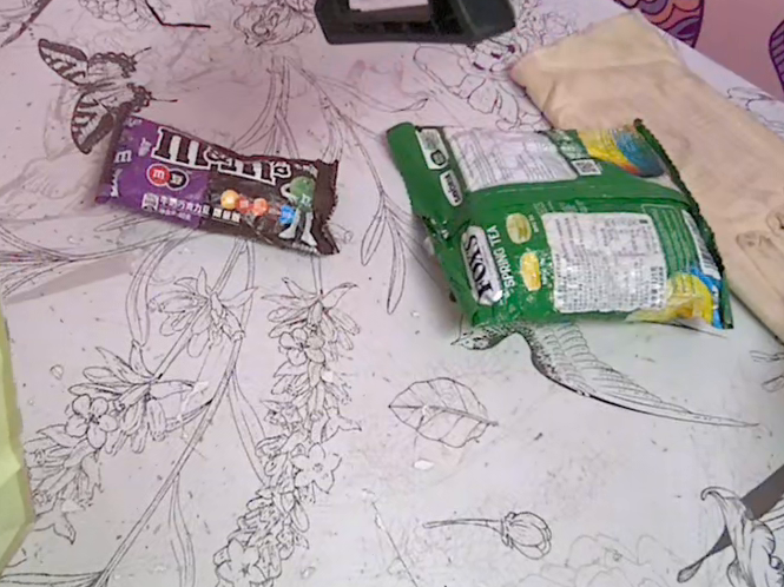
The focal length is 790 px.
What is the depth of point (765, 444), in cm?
38.5
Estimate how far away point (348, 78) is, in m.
0.499
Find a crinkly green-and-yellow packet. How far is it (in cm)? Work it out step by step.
Pixel: (552, 215)
Endpoints: (426, 226), (707, 225)
Span in pixels = sqrt((707 - 426)^2 + (226 - 225)^2) = 281 px
Physical span: about 14.4 cm
Distance = focal length * physical span / span in pixels = 790 * 14.4 / 281 = 40.5 cm
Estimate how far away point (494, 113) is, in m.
0.503
